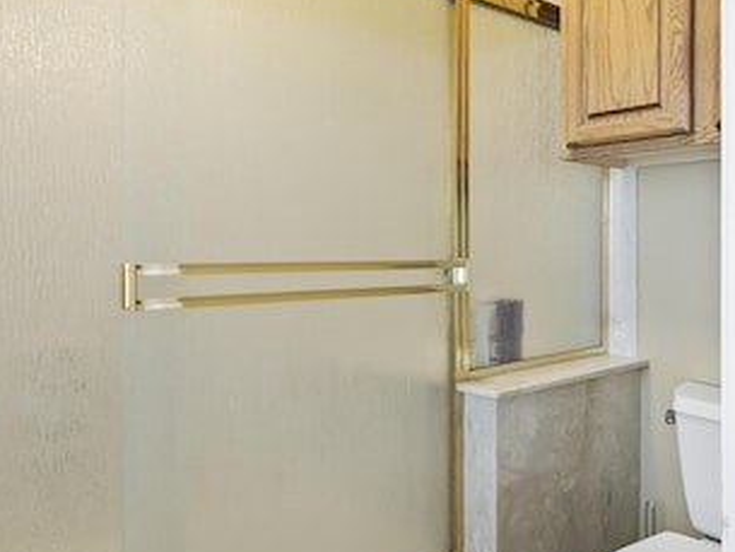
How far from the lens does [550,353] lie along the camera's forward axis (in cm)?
204

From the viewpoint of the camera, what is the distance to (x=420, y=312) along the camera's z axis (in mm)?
1861

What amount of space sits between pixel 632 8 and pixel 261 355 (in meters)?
1.17

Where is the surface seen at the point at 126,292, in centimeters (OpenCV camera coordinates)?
(-48, 3, 149)

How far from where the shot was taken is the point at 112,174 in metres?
1.51

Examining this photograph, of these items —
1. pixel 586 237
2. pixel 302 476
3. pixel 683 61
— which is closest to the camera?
pixel 683 61

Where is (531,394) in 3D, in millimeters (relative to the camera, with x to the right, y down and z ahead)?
(441, 311, 1815)

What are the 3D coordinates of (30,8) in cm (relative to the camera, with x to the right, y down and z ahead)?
(-65, -53, 146)

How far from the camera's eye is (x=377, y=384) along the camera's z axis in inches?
71.1

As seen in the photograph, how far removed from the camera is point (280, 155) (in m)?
1.67

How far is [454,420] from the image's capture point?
6.18 feet

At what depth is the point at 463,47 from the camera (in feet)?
6.19

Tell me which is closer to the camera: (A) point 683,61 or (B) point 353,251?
(A) point 683,61

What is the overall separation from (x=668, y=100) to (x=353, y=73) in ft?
2.51

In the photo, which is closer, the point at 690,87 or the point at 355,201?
the point at 690,87

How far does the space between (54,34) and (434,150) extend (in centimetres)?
91

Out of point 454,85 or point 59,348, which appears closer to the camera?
point 59,348

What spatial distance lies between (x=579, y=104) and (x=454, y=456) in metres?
0.98

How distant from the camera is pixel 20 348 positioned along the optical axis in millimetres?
1454

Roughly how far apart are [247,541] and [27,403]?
55 centimetres

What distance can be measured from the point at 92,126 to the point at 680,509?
5.95ft

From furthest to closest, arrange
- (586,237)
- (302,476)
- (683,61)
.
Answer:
(586,237) → (302,476) → (683,61)

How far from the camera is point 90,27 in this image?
151cm
